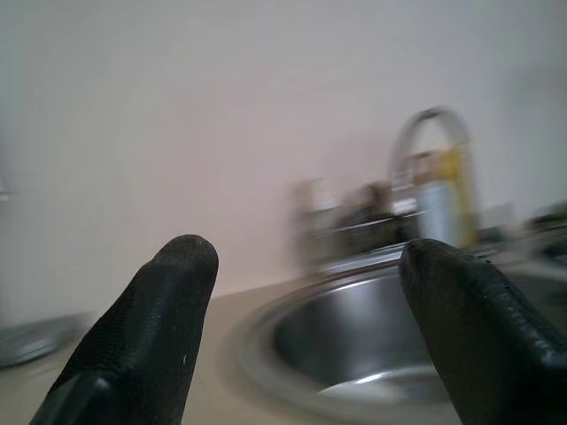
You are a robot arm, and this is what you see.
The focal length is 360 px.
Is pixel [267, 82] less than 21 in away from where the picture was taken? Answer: Nope
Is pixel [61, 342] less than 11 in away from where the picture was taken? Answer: Nope
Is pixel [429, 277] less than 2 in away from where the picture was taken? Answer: Nope
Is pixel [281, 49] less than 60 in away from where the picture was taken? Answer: Yep
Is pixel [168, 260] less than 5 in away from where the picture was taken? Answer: Yep
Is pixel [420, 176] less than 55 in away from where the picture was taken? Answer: Yep
